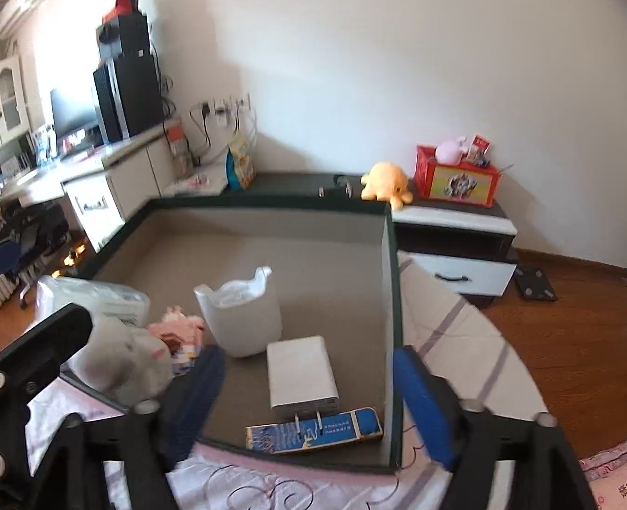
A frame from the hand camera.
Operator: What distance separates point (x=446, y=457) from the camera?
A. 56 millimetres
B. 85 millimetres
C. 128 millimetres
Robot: A
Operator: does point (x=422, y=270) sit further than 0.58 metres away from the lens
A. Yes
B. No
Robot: B
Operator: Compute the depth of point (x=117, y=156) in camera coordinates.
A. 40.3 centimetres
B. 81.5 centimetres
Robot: B
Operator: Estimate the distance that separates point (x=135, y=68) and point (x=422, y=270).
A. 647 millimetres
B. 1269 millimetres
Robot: B
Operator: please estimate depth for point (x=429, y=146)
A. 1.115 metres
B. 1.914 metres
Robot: A
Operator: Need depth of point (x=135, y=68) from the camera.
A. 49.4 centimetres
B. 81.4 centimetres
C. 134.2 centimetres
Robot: B
